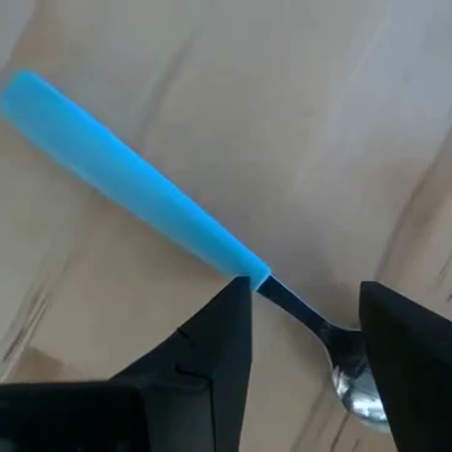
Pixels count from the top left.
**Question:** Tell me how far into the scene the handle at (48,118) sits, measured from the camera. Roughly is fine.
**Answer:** 0.10 m

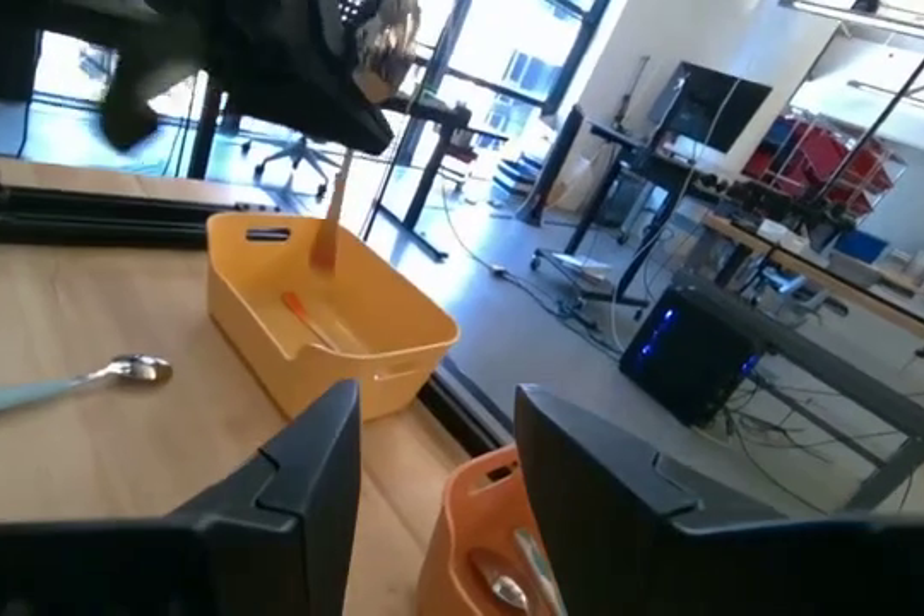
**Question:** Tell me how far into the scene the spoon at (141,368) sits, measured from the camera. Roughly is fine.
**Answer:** 0.38 m

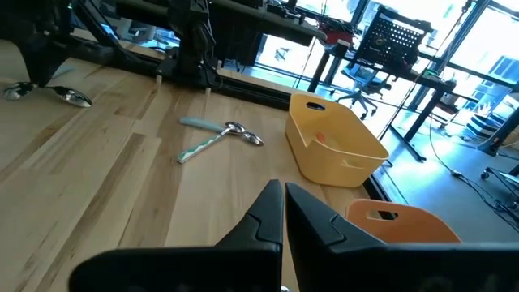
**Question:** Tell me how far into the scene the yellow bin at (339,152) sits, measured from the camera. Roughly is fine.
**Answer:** 0.40 m

